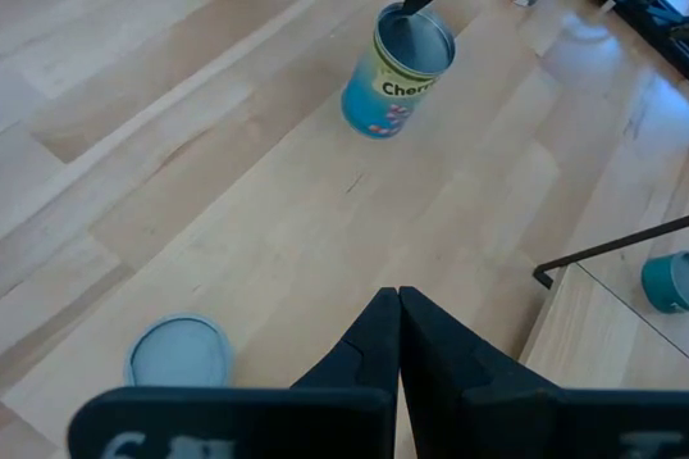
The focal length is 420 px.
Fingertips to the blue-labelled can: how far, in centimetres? 25.3 cm
